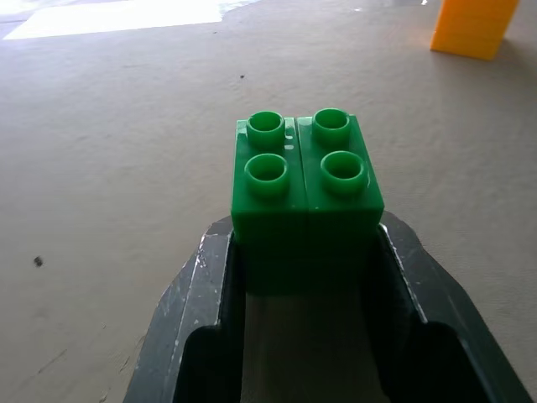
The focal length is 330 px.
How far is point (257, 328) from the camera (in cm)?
8.4
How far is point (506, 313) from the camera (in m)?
0.08
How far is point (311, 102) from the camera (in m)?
0.16
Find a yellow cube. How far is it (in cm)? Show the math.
Location: (470, 28)
Endpoints: (438, 19), (505, 31)
Size in the image = sqrt((505 - 438)^2 + (31 - 19)^2) = 68 px
Physical size ≈ 3.3 cm
Distance from the camera = focal length * physical size / size in the image = 330 * 3.3 / 68 = 16.0 cm
